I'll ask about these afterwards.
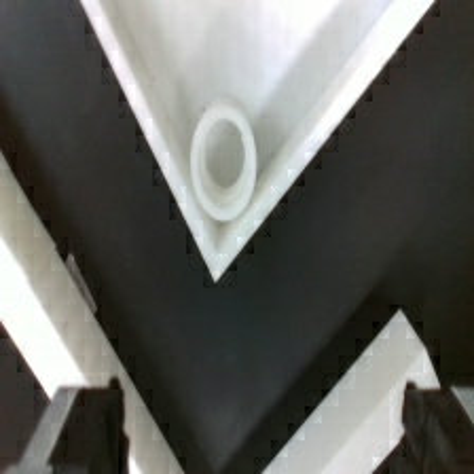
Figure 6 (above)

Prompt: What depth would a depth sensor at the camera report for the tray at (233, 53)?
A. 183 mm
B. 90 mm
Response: A.

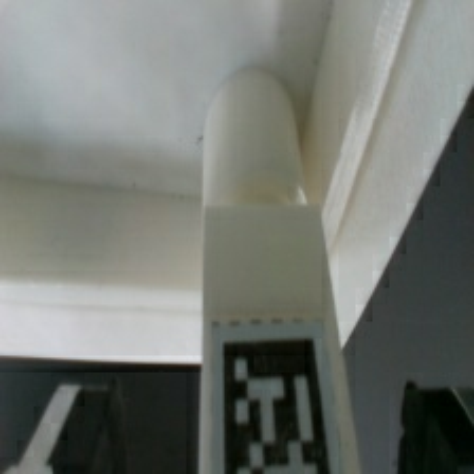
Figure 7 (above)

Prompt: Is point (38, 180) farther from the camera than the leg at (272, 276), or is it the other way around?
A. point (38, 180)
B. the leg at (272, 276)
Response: A.

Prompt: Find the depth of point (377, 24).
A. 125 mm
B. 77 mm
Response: B.

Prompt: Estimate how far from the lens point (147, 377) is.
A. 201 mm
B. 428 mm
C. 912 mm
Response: A.

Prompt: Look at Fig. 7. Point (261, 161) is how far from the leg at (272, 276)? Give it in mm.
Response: 23 mm

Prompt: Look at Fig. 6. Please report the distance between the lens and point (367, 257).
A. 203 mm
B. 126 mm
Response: A.

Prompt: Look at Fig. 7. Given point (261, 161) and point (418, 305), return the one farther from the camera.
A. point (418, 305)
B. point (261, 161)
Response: A.

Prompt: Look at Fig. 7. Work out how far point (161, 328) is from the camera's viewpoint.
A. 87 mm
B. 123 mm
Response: B.

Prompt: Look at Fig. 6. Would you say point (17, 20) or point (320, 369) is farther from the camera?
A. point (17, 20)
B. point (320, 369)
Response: B.

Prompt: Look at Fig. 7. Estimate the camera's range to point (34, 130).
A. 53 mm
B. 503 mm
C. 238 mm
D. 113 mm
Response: D.

